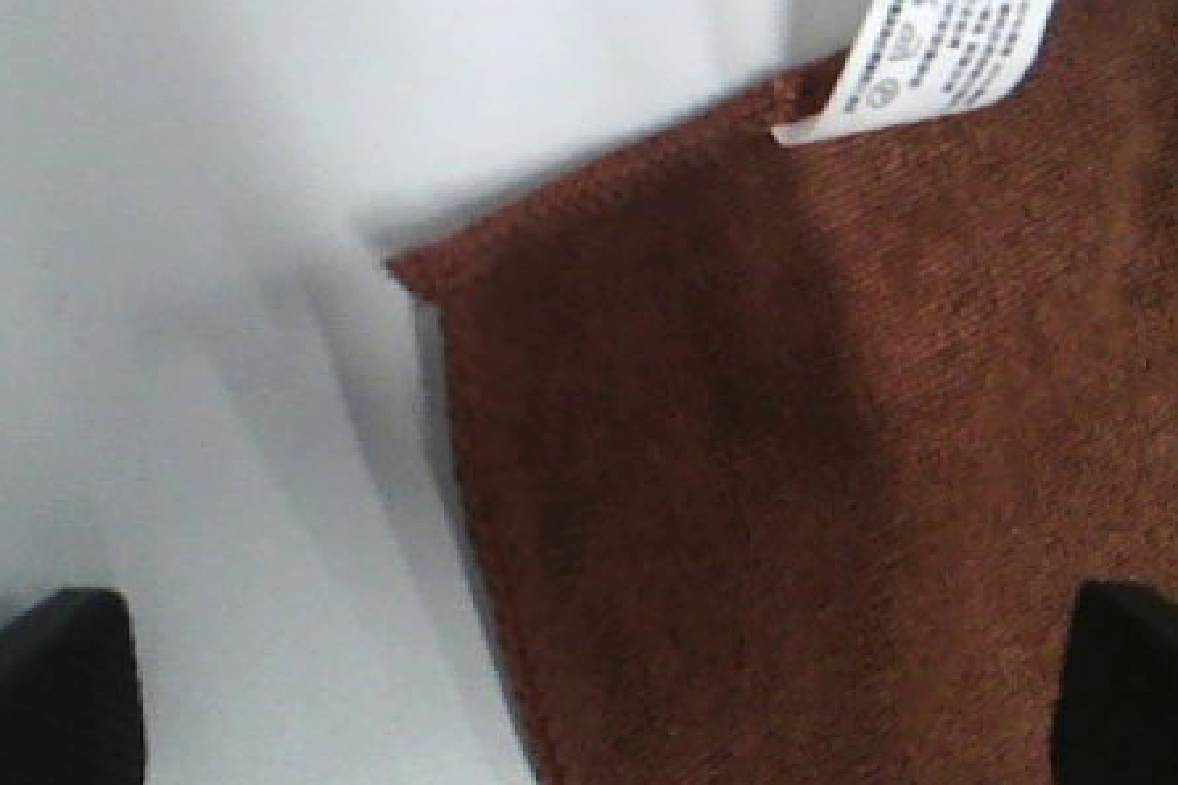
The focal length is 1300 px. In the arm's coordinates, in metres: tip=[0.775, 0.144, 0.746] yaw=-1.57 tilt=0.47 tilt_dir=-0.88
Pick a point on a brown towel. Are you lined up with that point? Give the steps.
Brown towel: at (809, 421)
Going straight down, the gripper lands at: (519, 617)
Gap right in the image ≈ 0.036 m
Gap up in the image ≈ 0.020 m
Image right, in the arm's axes = (cos(yaw), sin(yaw)) = (cos(-1.57), sin(-1.57)) = (0.001, -1.000)
Image up, in the arm's axes = (-sin(yaw), cos(yaw)) = (1.000, 0.001)
Move = gap right × image right + gap up × image up = 0.036 × (0.001, -1.000) + 0.020 × (1.000, 0.001) = (0.020, -0.036) m
Target = tip + move = (0.775, 0.144) + (0.020, -0.036) = (0.795, 0.108) m
Length of the move = √(0.020² + (-0.036)²) = 0.041 m
Lined up (within 0.02 m)? 0.041 ≥ 0.02, so no
